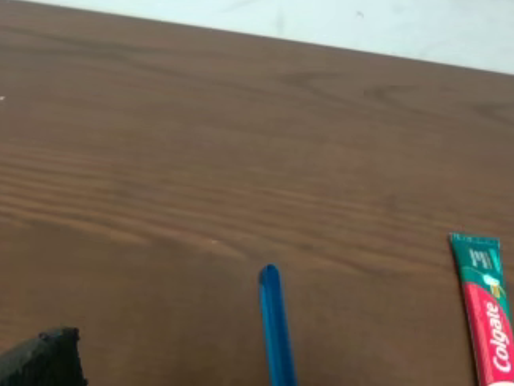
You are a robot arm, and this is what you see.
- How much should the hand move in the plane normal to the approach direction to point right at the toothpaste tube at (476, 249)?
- 106 mm to the right, 125 mm down.
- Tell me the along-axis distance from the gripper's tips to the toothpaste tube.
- 212 mm.
